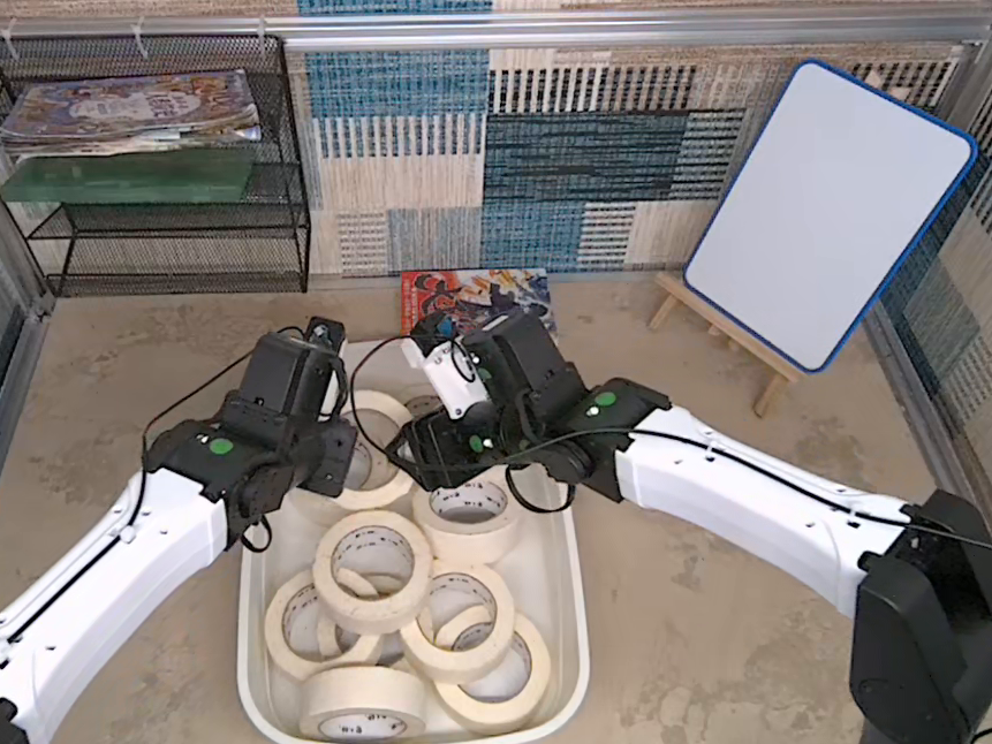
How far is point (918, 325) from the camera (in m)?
1.183
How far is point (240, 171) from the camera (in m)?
1.033
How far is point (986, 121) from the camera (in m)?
1.031
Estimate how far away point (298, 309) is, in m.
1.212
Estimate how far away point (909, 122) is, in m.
0.883
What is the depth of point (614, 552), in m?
0.979
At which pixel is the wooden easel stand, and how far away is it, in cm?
(702, 312), 109.2 cm
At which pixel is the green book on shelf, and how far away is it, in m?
(186, 174), 1.029 m
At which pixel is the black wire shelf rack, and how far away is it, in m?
(178, 156), 0.831 m
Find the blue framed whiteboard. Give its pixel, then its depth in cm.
(837, 177), 87.7 cm
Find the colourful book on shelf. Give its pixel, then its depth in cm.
(192, 107), 87.2 cm
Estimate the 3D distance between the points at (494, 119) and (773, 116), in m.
0.323
